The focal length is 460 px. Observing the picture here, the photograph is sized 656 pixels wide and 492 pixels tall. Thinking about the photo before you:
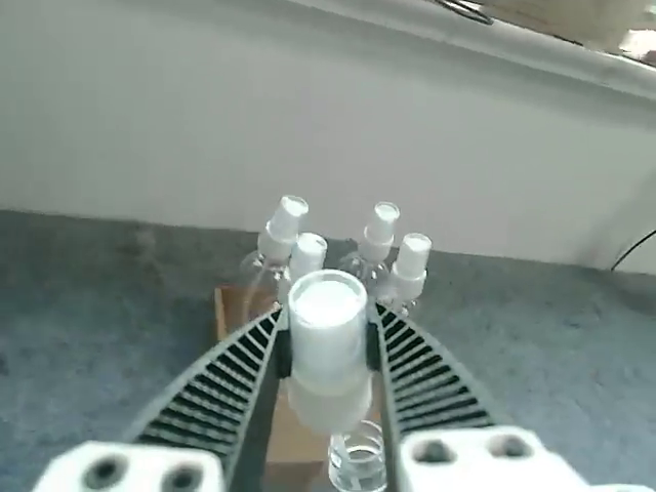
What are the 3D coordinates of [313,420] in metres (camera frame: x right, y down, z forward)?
(-0.004, 0.051, 0.135)

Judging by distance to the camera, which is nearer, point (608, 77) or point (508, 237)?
point (608, 77)

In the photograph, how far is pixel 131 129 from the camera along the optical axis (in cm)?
46.7

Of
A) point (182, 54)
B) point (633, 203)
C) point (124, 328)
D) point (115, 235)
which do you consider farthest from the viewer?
point (633, 203)

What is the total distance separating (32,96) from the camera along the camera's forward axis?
0.432 m

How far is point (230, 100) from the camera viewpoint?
472mm

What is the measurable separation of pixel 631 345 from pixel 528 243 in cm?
18.1

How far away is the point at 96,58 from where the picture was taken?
42.6cm

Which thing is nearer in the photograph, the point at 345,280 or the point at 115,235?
the point at 345,280

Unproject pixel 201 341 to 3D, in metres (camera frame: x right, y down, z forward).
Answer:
(-0.108, 0.081, 0.395)

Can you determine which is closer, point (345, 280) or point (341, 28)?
point (345, 280)

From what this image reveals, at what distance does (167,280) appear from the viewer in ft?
1.480

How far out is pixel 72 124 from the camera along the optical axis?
453mm

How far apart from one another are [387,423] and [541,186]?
59.9 cm

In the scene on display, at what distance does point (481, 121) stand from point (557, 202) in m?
0.183

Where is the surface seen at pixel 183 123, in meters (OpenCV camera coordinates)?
(-0.148, -0.127, 0.475)

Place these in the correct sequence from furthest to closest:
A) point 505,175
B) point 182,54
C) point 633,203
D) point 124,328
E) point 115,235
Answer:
point 633,203 → point 505,175 → point 115,235 → point 182,54 → point 124,328

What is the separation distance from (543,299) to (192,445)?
2.012 feet

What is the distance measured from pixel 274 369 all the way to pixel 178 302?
1.119 feet

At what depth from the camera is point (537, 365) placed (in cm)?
48.9

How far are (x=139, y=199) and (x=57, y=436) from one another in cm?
27.9

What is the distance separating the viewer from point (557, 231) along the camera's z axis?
2.177 ft

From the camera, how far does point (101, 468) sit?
70 millimetres
